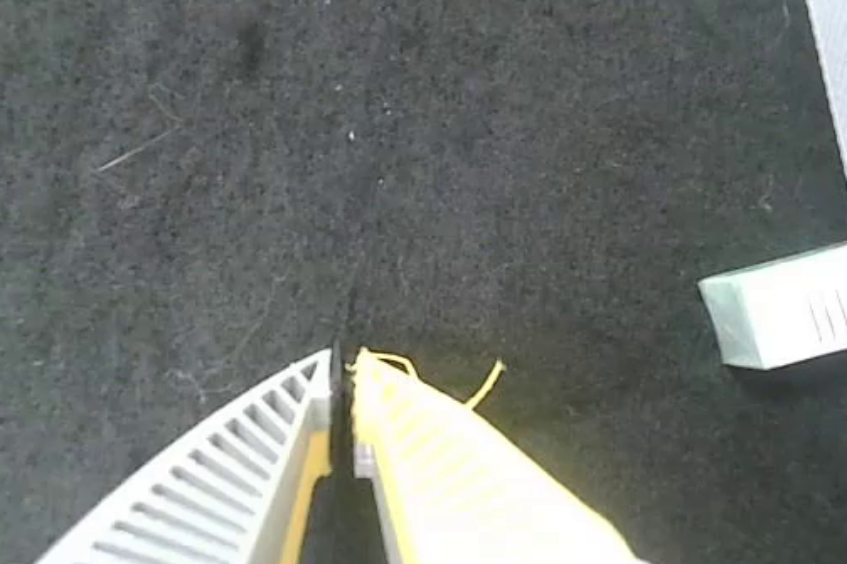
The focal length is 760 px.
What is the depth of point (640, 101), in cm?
16.4
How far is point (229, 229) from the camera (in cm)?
16.4
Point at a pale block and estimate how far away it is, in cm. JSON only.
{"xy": [793, 307], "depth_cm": 14.4}
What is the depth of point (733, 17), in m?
0.17
